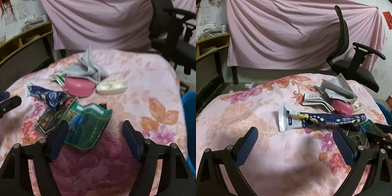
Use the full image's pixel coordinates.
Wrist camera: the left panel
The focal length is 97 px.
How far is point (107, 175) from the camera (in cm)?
7.6
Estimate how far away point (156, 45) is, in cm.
40.3
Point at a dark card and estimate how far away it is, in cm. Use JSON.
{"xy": [46, 122], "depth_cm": 12.6}
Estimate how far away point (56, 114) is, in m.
0.132
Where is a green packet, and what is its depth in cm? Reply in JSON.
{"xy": [88, 126], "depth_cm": 11.3}
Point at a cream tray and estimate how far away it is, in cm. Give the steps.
Position in the image: (112, 86)
Opposite edges: (96, 87), (127, 87)
Size in pixels = 127 - 96 = 31 px
Real size ~ 5.6 cm
Distance from the camera = focal length * real size / size in pixels = 97 * 5.6 / 31 = 17.5 cm
